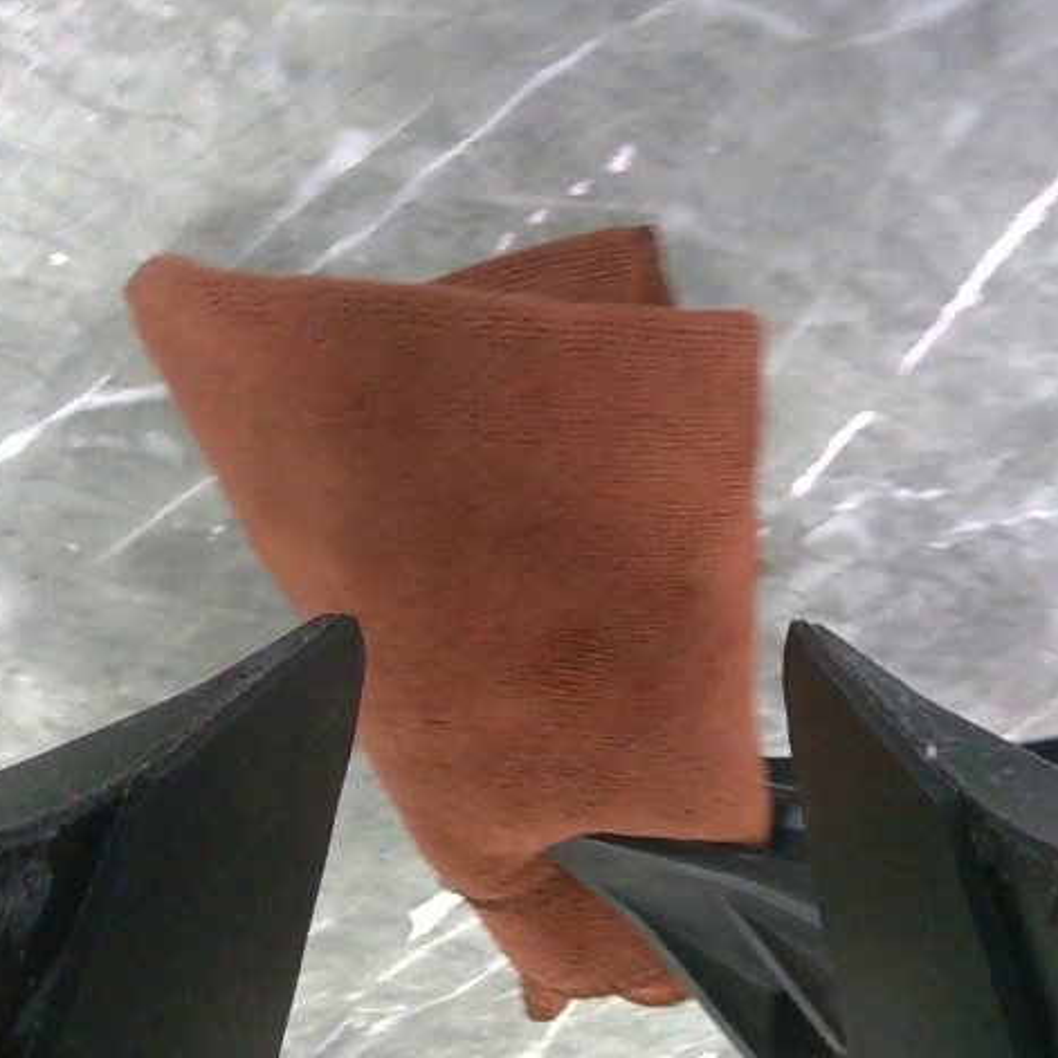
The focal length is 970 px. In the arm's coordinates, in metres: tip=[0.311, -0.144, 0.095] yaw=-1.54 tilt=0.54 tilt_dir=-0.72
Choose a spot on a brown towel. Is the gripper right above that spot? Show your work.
Brown towel: pixel (477, 434)
Going straight down, the gripper lands at: (518, 552)
Gap right in the image: about -0.004 m
Gap up in the image: about 0.021 m
Image right, in the arm's axes = (cos(yaw), sin(yaw)) = (cos(-1.54), sin(-1.54)) = (0.031, -1.000)
Image up, in the arm's axes = (-sin(yaw), cos(yaw)) = (1.000, 0.031)
Move = gap right * image right + gap up * image up = -0.004 * (0.031, -1.000) + 0.021 * (1.000, 0.031) = (0.021, 0.005) m
Target = tip + move = (0.311, -0.144) + (0.021, 0.005) = (0.332, -0.139) m
Distance to move = sqrt(0.021^2 + 0.005^2) = 0.022 m
Lined up (within 0.02 m)? 0.022 >= 0.02, so no
